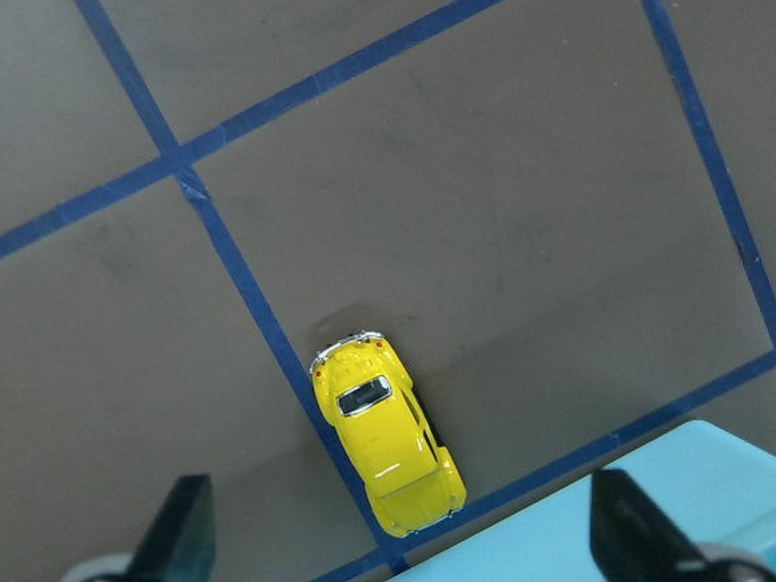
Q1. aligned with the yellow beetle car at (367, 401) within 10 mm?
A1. No.

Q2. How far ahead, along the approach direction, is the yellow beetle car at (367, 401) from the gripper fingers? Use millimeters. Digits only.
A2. 128

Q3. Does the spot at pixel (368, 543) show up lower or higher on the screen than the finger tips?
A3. Lower.

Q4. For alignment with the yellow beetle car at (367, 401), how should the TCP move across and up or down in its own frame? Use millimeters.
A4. left: 4 and down: 22

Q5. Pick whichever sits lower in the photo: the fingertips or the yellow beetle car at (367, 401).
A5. The fingertips.

